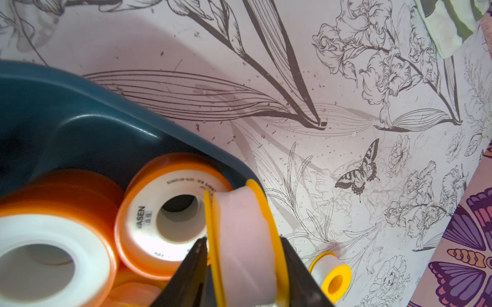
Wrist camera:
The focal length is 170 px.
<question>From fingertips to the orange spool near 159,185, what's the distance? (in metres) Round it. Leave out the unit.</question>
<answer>0.06</answer>
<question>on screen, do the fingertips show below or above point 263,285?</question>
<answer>above</answer>
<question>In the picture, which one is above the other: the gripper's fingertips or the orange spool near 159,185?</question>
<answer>the orange spool near 159,185</answer>
